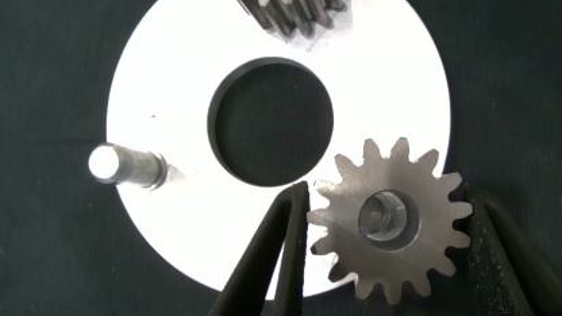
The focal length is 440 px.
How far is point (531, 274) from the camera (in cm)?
9.2
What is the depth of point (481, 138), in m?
0.166
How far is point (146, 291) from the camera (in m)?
0.182
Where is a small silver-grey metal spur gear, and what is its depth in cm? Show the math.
Location: (381, 251)
Edges: (379, 283), (404, 139)
Size in pixels = √((404 - 379)² + (283 - 139)²) = 146 px
True size ≈ 3.6 cm
Depth = focal length · true size / size in pixels = 440 · 3.6 / 146 = 10.8 cm
